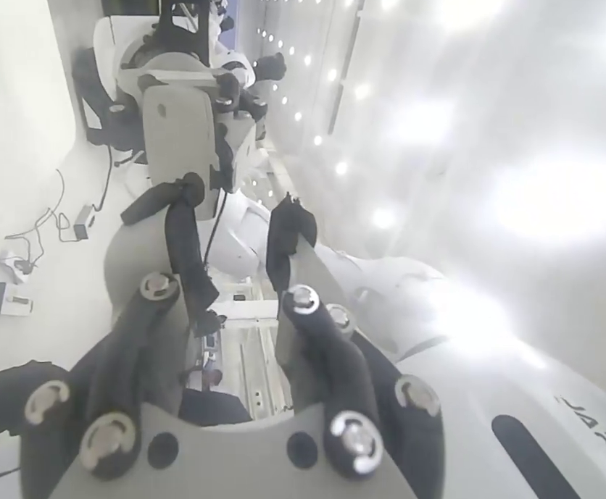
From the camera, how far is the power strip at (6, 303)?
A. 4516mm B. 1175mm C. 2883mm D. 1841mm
B
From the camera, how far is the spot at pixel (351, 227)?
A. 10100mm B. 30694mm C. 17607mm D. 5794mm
D
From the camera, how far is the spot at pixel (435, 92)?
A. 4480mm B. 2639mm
A
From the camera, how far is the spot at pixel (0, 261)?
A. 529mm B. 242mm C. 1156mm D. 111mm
C
